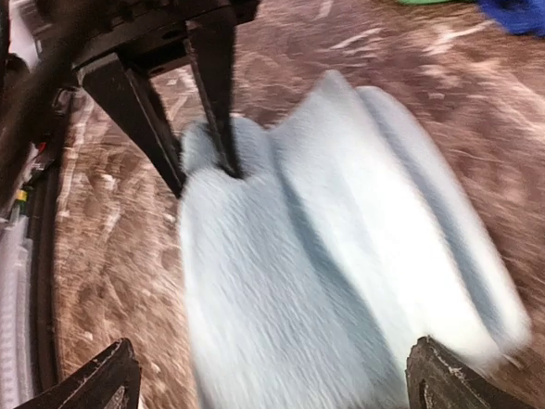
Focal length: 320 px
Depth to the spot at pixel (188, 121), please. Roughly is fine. The depth is 246mm.
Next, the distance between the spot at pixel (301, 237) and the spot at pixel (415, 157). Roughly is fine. Close to 62mm.
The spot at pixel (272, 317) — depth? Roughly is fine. It's 92mm away.
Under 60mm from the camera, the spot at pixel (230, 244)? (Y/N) N
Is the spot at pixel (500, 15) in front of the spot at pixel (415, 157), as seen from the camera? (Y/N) N
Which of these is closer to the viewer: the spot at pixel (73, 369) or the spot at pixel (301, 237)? The spot at pixel (301, 237) is closer to the camera.
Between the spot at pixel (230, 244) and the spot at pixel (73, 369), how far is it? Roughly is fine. Just about 179mm.
